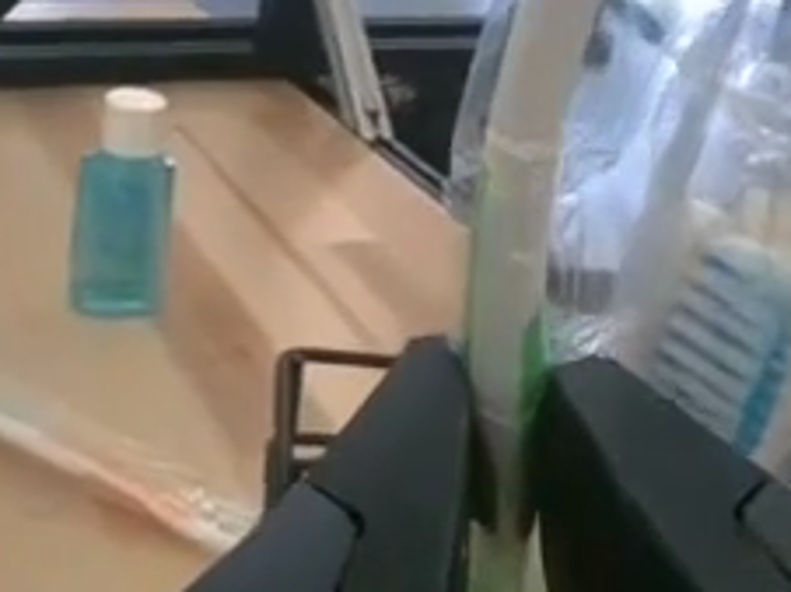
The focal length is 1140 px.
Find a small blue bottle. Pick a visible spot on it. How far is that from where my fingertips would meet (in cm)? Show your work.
Where the fingertips would meet: pixel (507, 370), depth: about 11.0 cm
Small blue bottle: pixel (127, 180), depth: about 42.8 cm
Forward = object depth - fingertip depth = 42.8 - 11.0 = 31.8 cm
Right of the fingertips: about -11.4 cm
Down from the fingertips: about -1.6 cm
Straight-line distance = sqrt(forward^2 + right^2 + down^2) = sqrt(31.8^2 + (-11.4)^2 + (-1.6)^2) = 33.8 cm
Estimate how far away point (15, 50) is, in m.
0.67
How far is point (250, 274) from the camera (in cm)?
50.1
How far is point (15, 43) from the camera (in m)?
0.69
